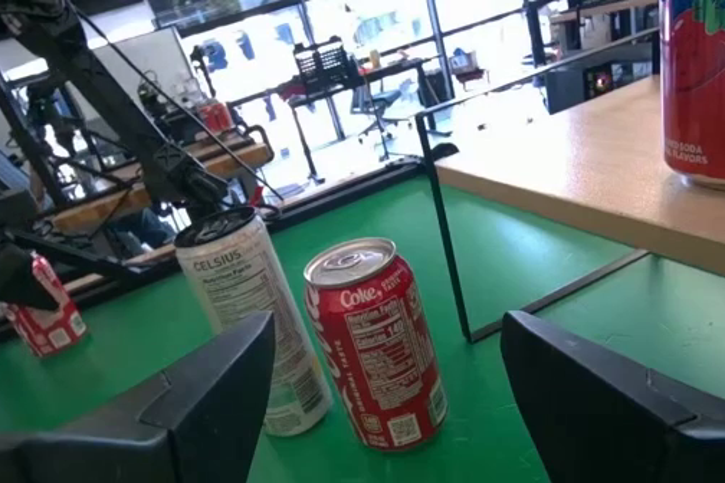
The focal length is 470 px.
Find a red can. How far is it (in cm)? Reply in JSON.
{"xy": [363, 301], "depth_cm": 25.3}
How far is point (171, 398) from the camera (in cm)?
6.6
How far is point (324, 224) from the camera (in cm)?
72.4
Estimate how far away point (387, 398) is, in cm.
27.5
